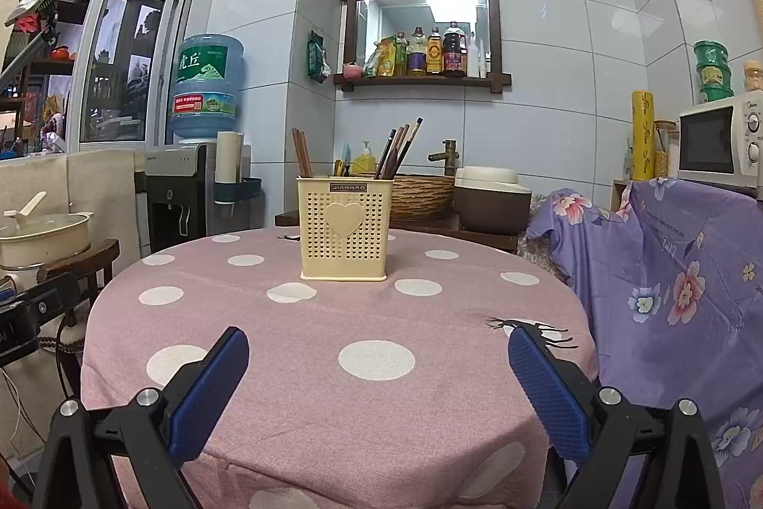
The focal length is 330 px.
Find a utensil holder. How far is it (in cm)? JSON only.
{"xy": [343, 215], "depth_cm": 47.1}
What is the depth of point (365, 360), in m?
0.288
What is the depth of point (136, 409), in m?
0.055
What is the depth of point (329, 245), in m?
0.482
